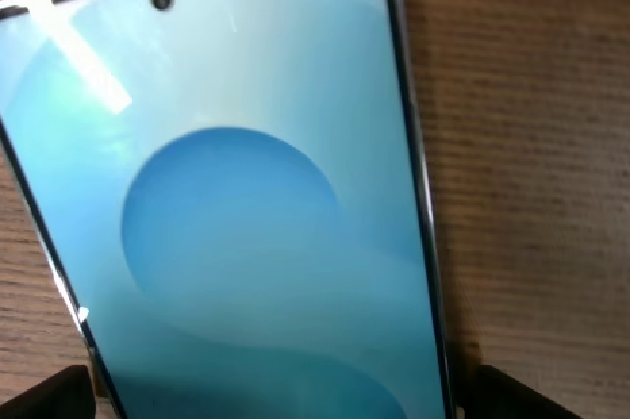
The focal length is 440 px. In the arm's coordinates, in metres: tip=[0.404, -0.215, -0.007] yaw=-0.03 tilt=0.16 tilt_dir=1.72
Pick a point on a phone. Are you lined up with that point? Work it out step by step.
Phone: at (200, 110)
Where the gripper would land: (280, 388)
Gap right in the picture: about -0.015 m
Gap up in the picture: about 0.059 m
Picture right, in the arm's axes = (cos(yaw), sin(yaw)) = (cos(-0.03), sin(-0.03)) = (1.000, -0.030)
Picture up, in the arm's axes = (-sin(yaw), cos(yaw)) = (0.030, 1.000)
Move = gap right * picture right + gap up * picture up = -0.015 * (1.000, -0.030) + 0.059 * (0.030, 1.000) = (-0.013, 0.059) m
Goal = tip + move = (0.404, -0.215) + (-0.013, 0.059) = (0.391, -0.156) m
Length of the move = sqrt((-0.013)^2 + 0.059^2) = 0.060 m
Lined up (within 0.02 m)? 0.060 >= 0.02, so no
